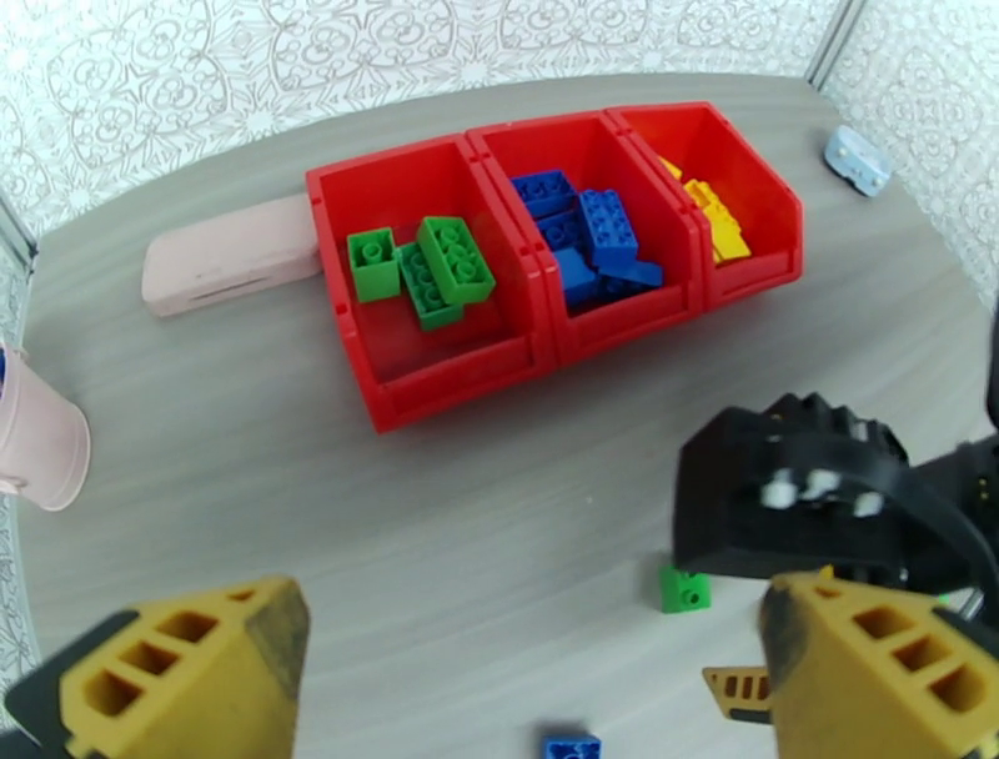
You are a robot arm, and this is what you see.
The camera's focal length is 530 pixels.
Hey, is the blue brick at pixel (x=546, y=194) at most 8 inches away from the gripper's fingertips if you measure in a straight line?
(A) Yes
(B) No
(B) No
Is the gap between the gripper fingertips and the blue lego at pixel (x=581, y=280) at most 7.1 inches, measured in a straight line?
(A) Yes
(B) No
(B) No
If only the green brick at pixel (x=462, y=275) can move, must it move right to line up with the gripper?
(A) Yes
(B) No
(A) Yes
